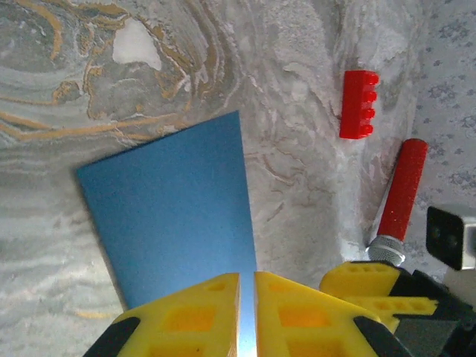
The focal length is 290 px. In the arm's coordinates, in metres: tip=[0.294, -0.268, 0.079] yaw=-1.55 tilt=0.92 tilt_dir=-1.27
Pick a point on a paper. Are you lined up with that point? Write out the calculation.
Paper: pixel (171, 201)
Spot straight below the gripper: (136, 237)
Offset right in the picture: about 0.020 m
Offset up in the picture: about 0.013 m
Picture right, in the arm's axes = (cos(yaw), sin(yaw)) = (cos(-1.55), sin(-1.55)) = (0.021, -1.000)
Picture up, in the arm's axes = (-sin(yaw), cos(yaw)) = (1.000, 0.021)
Move = offset right * picture right + offset up * picture up = 0.020 * (0.021, -1.000) + 0.013 * (1.000, 0.021) = (0.013, -0.020) m
Target = tip + move = (0.294, -0.268) + (0.013, -0.020) = (0.307, -0.288) m
Length of the move = sqrt(0.013^2 + (-0.020)^2) = 0.024 m
Lined up (within 0.02 m)? 0.024 >= 0.02, so no
